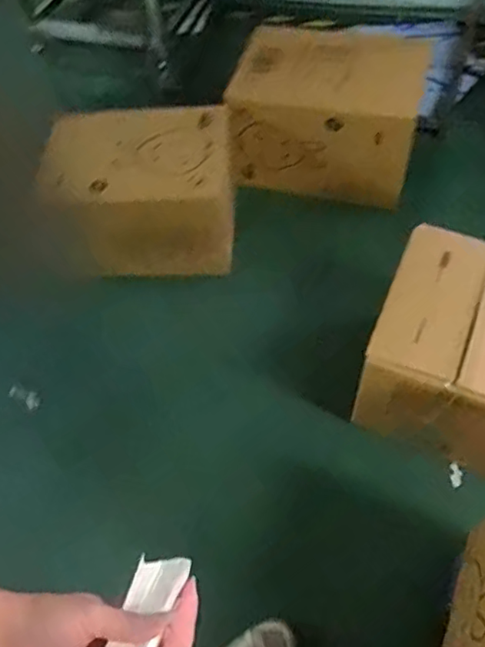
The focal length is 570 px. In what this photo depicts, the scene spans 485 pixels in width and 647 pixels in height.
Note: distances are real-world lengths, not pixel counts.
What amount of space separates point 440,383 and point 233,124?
0.951 m

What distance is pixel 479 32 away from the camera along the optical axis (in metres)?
2.040

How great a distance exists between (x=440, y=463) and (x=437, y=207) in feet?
2.759

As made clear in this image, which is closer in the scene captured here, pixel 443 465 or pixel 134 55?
pixel 443 465

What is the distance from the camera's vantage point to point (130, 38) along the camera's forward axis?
2006 mm

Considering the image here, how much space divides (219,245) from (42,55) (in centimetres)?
124.0

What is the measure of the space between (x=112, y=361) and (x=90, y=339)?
0.095 m

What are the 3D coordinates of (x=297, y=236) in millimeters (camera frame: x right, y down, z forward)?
(178, -289, 1858)

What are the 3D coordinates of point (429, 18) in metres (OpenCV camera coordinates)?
(0.686, -1.128, 2.086)

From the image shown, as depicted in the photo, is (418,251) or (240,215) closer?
(418,251)

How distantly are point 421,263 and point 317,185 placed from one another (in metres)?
0.606

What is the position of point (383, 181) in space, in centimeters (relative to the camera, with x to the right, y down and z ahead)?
(42.1, -42.9, 170.9)

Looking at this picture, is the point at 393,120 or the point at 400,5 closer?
the point at 393,120

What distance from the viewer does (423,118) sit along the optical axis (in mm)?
1814

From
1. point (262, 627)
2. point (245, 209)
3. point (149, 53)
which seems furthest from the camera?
point (149, 53)

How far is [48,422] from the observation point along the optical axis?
169.7cm

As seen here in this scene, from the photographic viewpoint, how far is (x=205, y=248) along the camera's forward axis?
162.7 cm

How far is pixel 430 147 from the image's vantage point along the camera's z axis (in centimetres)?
182.7

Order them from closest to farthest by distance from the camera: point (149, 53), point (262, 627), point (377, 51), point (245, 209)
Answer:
point (262, 627), point (377, 51), point (245, 209), point (149, 53)

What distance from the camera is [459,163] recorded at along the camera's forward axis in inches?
71.98

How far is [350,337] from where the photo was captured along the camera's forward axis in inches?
64.63

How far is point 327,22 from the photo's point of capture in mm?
2133

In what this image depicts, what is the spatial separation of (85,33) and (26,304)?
1305mm
